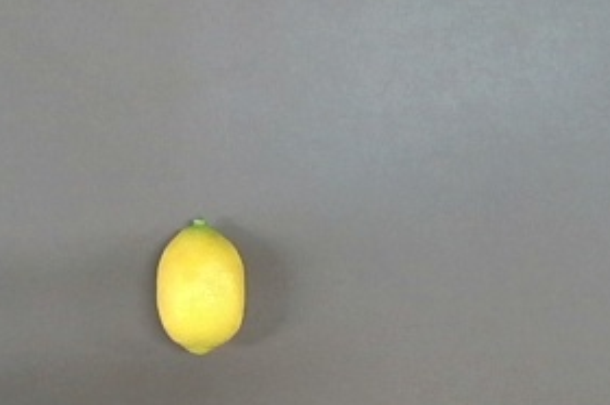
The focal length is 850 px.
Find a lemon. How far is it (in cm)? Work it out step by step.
Pixel: (201, 290)
Opposite edges: (201, 221), (201, 353)
Size in pixels = 353 - 221 = 132 px
Actual size ≈ 9.1 cm
Depth = focal length * actual size / size in pixels = 850 * 9.1 / 132 = 58.6 cm
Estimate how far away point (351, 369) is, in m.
0.622
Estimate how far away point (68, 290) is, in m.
0.621
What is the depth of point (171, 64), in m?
0.608
